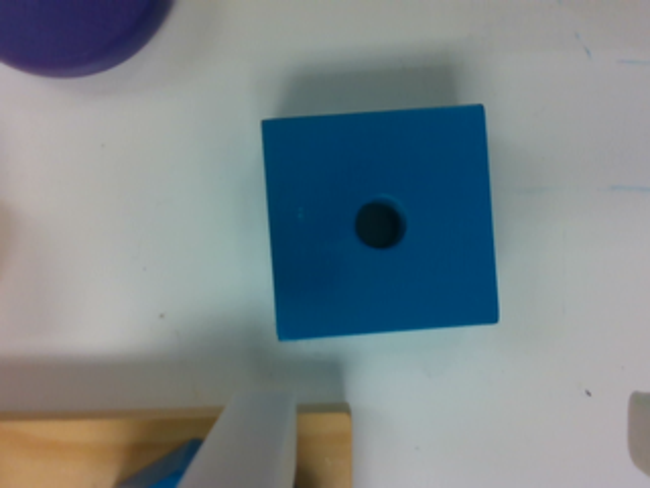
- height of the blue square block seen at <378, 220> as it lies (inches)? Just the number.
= 1.2
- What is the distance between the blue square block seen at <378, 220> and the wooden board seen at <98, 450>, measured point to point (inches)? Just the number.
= 4.6
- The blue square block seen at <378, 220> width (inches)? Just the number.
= 2.7
